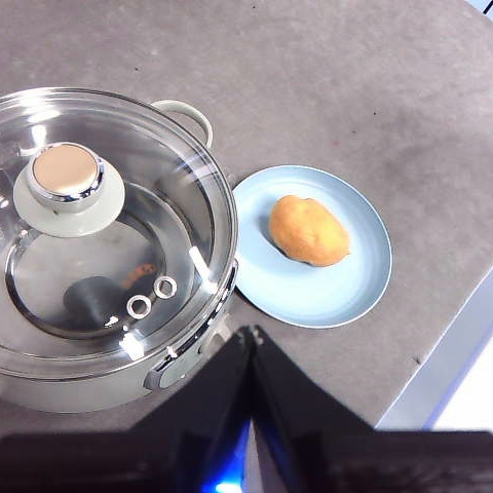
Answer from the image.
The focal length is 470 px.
Measure the width of the potato from the image.
A. 1.9 inches
B. 3.7 inches
B.
What's the distance between the potato at (308, 229) and the plate at (351, 283)?
A. 3.4 inches
B. 2.4 inches
C. 1.7 inches
A.
how far is it the steamer at (186, 359) to the lid at (69, 221)
A. 5.5 inches
B. 2.3 inches
C. 1.5 inches
D. 3.5 inches
A.
